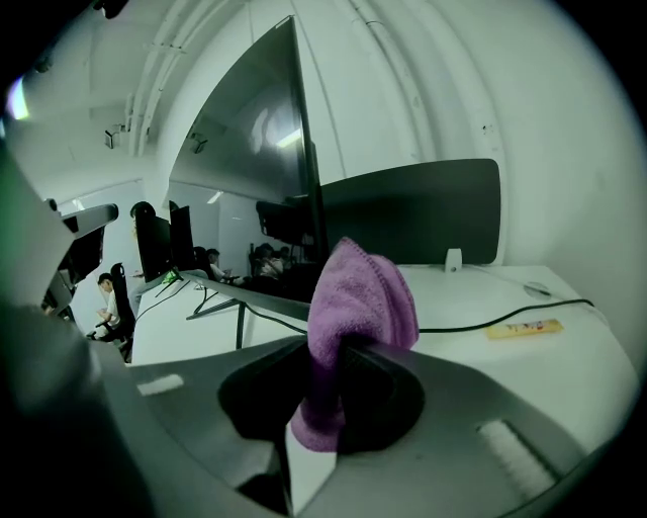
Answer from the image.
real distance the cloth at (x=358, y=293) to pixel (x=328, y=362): 5.0 centimeters
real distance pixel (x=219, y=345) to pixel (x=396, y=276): 35.4 centimeters
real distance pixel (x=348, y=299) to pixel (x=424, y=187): 34.4 centimeters
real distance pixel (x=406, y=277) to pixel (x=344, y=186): 28.2 centimeters
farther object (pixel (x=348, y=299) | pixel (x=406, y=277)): Pixel (x=406, y=277)
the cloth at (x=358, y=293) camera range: 10.0 centimeters
